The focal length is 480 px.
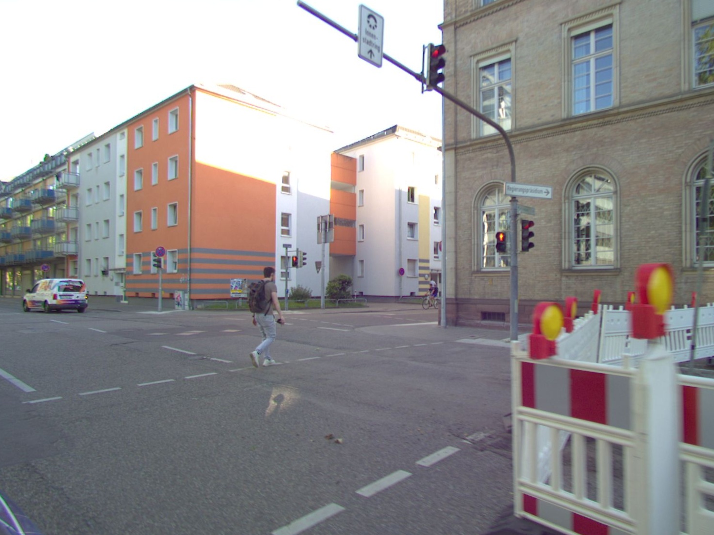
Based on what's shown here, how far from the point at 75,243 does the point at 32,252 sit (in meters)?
15.2

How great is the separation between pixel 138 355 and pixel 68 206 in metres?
40.0

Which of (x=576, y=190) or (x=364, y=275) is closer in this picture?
(x=576, y=190)

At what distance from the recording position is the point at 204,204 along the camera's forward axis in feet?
92.5

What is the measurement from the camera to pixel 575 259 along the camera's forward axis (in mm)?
13385

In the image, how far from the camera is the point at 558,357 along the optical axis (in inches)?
409

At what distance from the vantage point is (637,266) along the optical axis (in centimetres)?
1201

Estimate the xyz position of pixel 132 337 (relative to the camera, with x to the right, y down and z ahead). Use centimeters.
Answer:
(-603, 185, 1354)

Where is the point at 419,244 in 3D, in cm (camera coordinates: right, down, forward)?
(485, -174, 3711)

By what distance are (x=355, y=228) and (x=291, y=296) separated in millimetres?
11726

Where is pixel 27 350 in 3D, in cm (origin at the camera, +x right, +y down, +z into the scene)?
(-702, 174, 1089)

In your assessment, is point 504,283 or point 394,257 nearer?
point 504,283

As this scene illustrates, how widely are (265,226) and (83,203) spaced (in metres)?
19.5

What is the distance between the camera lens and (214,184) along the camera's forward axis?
28.7 metres

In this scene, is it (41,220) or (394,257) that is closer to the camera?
(394,257)

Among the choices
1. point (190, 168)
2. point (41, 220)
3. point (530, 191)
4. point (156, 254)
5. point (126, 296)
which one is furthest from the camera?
point (41, 220)

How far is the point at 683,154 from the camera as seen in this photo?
11.3 metres

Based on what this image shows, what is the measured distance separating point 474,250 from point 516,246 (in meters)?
1.47

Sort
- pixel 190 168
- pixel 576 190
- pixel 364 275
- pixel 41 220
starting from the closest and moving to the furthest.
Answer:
1. pixel 576 190
2. pixel 190 168
3. pixel 364 275
4. pixel 41 220

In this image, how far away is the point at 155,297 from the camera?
104 ft

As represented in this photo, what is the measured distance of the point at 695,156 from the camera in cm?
1118

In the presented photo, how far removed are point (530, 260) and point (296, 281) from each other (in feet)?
67.9

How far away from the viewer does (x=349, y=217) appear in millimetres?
38512
